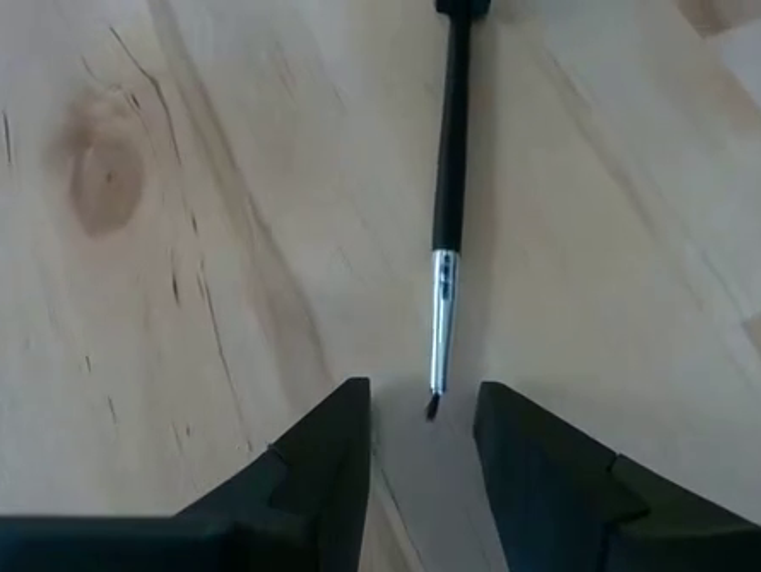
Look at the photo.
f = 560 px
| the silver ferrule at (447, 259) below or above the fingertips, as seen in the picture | above |
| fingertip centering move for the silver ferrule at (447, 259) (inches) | 0 right / 1 up |
